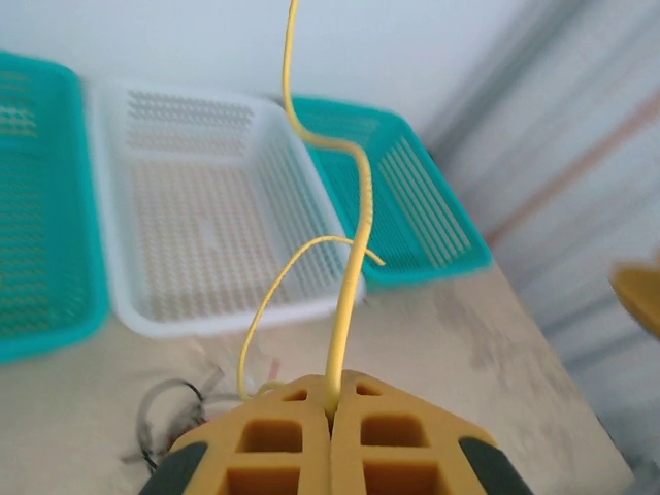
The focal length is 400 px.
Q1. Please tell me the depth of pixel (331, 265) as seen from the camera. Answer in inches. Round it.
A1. 20

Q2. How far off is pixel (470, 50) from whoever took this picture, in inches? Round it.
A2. 32

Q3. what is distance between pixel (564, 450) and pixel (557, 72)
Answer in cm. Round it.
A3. 66

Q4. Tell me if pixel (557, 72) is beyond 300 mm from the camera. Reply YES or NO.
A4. YES

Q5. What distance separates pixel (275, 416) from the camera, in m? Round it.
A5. 0.07

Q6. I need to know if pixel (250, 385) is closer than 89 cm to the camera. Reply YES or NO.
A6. YES

